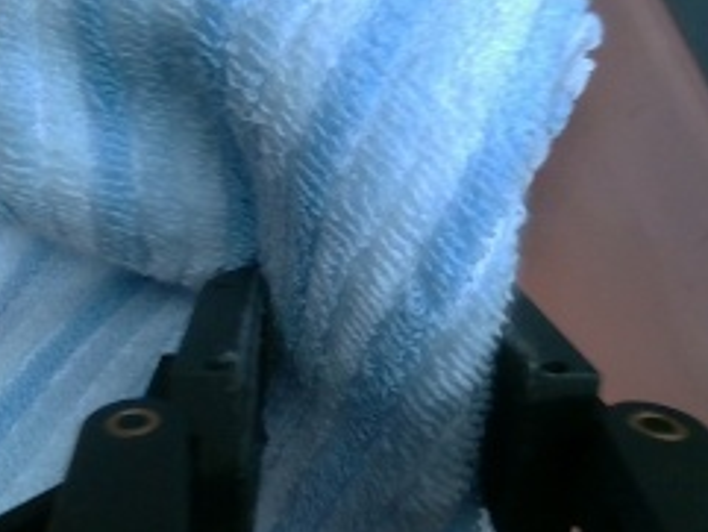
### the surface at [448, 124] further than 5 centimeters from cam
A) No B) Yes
B

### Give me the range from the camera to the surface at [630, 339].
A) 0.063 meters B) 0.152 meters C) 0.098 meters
B

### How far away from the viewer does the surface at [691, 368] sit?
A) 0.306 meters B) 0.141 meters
B

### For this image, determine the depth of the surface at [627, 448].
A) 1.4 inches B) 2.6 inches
B

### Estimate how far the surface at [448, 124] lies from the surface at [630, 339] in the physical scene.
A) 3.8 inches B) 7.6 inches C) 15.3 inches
A

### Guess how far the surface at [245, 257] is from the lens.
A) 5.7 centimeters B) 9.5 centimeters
B

